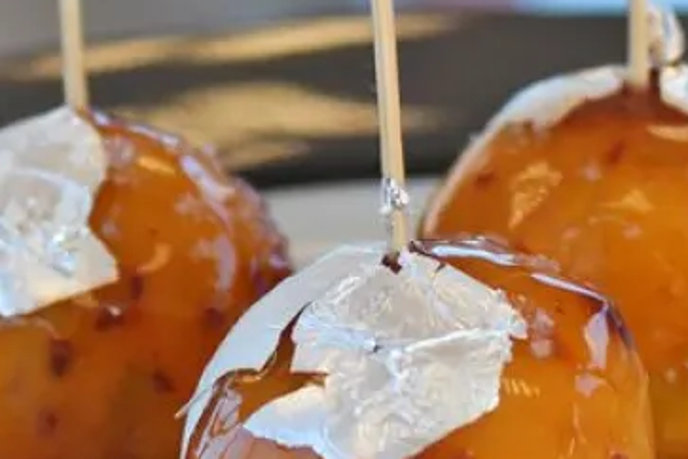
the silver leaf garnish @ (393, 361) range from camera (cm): 34.3
